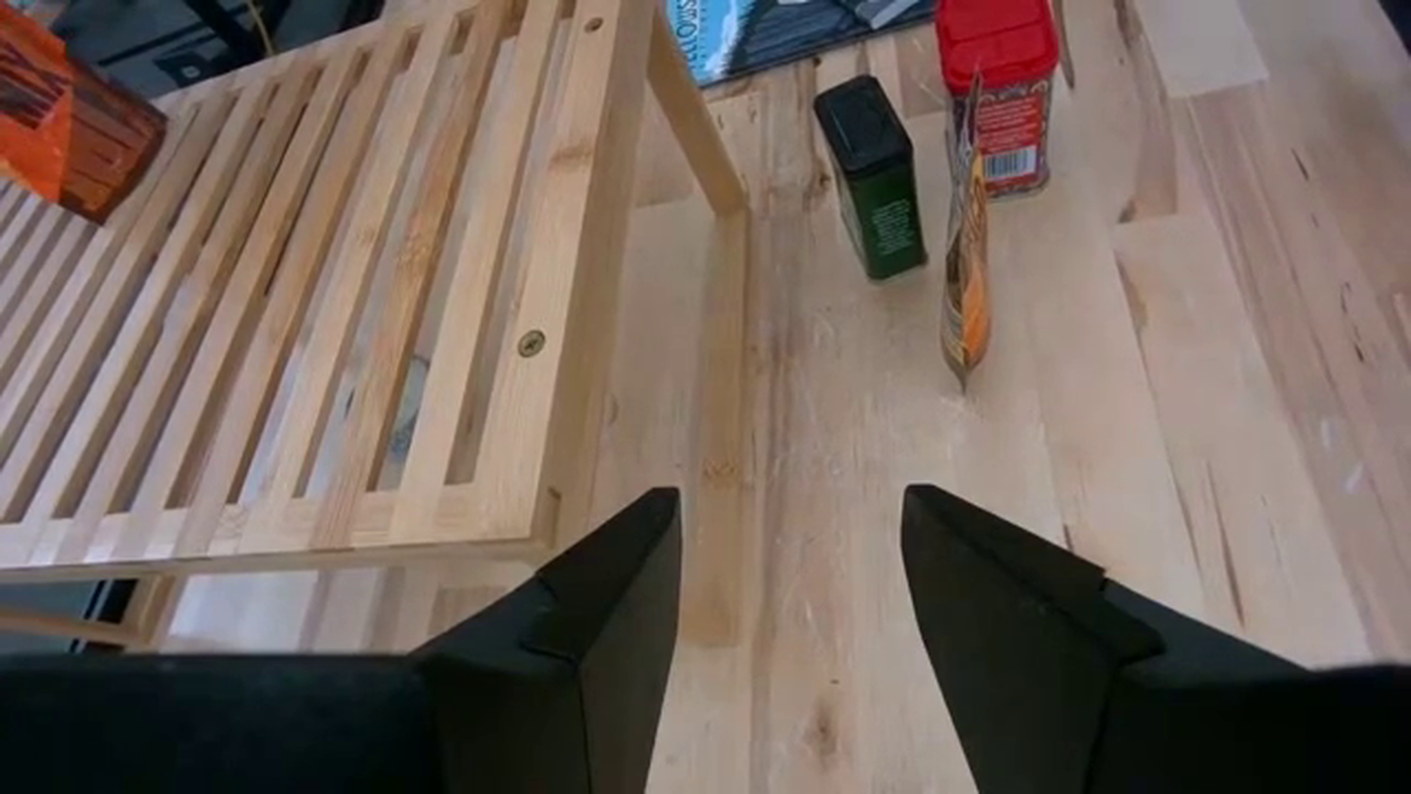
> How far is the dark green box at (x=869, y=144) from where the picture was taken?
About 320 millimetres
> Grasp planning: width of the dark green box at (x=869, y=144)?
About 34 millimetres
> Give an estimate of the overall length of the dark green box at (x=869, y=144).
About 98 millimetres
